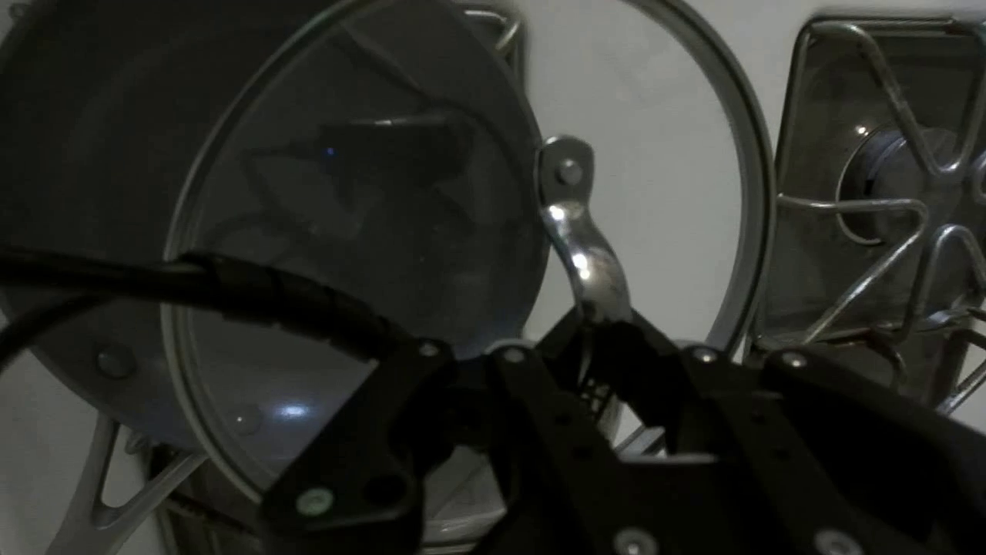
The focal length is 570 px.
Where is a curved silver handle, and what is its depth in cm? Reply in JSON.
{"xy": [566, 160], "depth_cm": 15.5}
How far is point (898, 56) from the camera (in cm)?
36.3
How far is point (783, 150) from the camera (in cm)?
36.3
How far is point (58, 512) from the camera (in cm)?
31.3
